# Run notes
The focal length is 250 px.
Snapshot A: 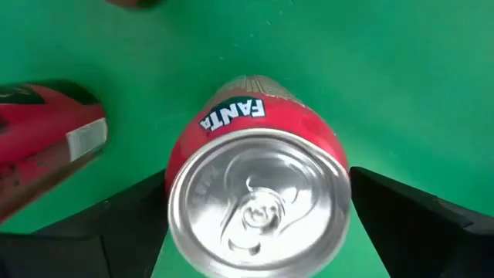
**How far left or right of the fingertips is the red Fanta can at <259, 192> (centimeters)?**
0.6 centimetres to the left

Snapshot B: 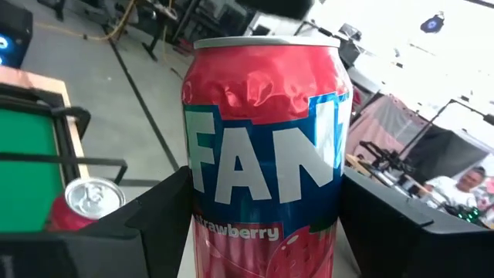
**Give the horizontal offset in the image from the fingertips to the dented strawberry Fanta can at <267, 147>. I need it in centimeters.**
0.4 centimetres to the left

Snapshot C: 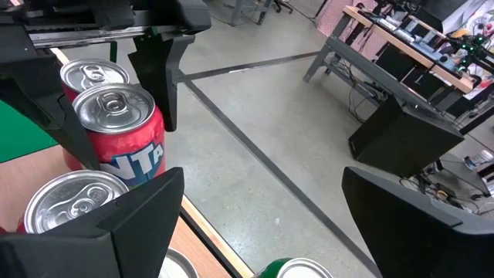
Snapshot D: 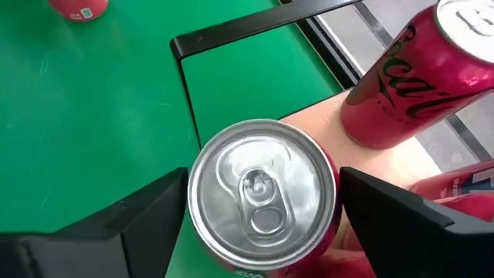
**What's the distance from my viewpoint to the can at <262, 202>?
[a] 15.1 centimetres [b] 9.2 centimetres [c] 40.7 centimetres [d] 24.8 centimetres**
[b]

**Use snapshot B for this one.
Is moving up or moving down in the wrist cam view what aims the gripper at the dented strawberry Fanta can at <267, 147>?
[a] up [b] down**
[a]

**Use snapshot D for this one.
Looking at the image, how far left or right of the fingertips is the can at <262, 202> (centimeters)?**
0.4 centimetres to the left

